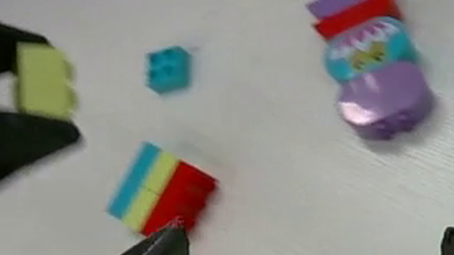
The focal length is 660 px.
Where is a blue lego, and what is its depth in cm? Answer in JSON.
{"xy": [169, 65], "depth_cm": 54.6}
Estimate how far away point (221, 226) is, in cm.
50.0
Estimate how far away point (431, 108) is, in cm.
46.4
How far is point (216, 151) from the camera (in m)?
0.524
